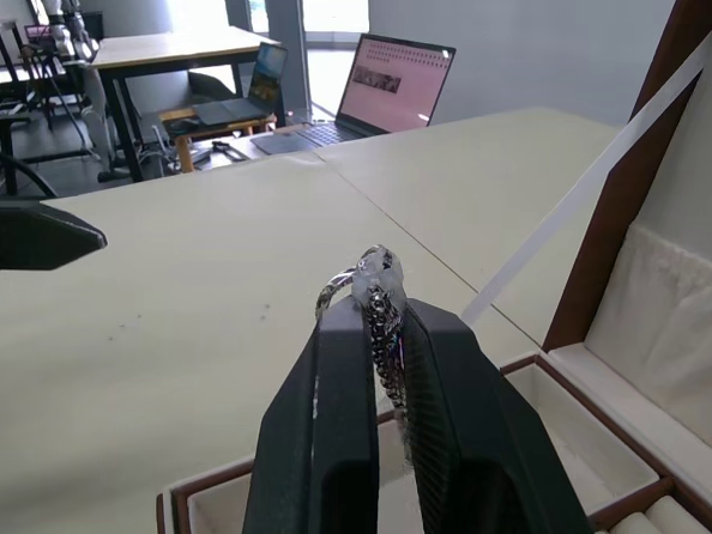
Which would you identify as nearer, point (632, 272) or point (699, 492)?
point (699, 492)

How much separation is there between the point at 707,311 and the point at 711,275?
13 mm

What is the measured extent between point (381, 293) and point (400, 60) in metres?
1.071

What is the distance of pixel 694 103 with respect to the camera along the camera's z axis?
0.523 ft

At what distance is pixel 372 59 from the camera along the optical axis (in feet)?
3.695

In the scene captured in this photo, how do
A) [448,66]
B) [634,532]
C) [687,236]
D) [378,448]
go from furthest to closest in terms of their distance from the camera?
[448,66] → [687,236] → [634,532] → [378,448]

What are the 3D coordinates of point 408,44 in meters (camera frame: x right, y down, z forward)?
(0.114, -0.490, 1.035)

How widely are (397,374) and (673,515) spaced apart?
0.112m

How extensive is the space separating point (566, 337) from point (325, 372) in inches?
6.69

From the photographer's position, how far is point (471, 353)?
0.076 metres

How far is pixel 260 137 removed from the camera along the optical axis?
1140 mm

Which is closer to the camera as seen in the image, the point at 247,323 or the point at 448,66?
the point at 247,323

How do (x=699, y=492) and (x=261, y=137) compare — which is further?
(x=261, y=137)

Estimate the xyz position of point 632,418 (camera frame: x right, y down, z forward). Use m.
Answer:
(0.104, 0.057, 0.176)

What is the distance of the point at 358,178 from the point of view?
0.538m

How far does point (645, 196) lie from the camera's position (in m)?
0.179

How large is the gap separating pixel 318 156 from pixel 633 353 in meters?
0.487

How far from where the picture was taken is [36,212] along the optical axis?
173mm

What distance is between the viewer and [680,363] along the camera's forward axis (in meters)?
0.172

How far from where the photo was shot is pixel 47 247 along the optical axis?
7.01 inches

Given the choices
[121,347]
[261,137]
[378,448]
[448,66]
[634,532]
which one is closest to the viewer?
[378,448]

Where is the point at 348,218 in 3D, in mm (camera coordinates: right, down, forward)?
(-8, -46, 452)

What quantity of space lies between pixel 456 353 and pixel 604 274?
0.488 ft
